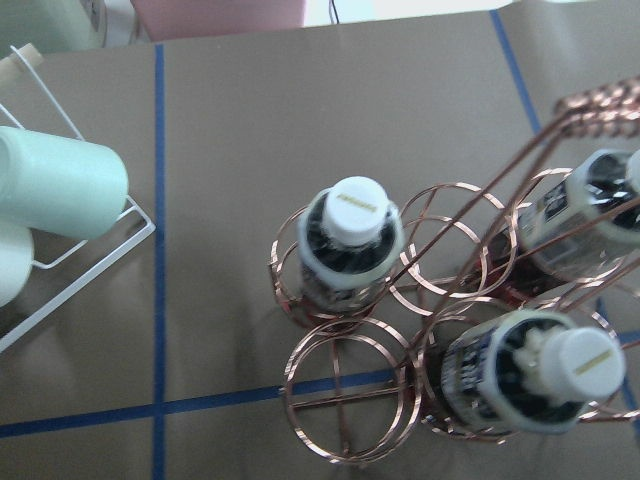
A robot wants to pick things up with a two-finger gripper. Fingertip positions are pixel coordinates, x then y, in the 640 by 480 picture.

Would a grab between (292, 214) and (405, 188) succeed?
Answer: Yes

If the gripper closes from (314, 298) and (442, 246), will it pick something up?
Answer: No

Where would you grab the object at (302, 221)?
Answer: [[287, 188], [401, 266]]

